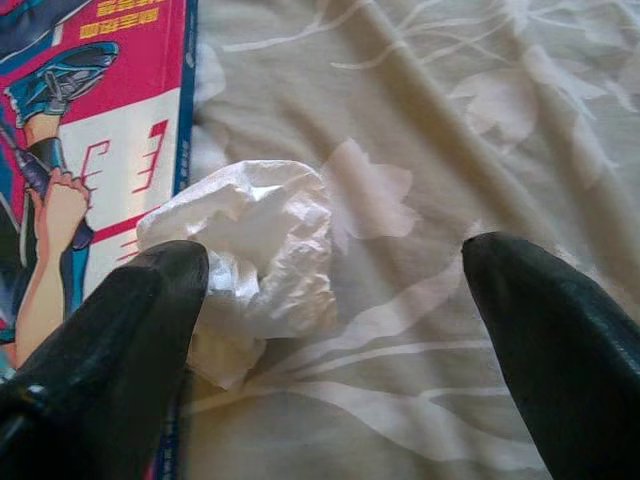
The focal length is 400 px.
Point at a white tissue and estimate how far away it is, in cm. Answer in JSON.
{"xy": [258, 214], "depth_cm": 10.8}
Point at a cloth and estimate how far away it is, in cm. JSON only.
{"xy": [452, 120], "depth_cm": 15.9}
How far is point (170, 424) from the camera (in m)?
0.116
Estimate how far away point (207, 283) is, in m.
0.102
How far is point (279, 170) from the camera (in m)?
0.111
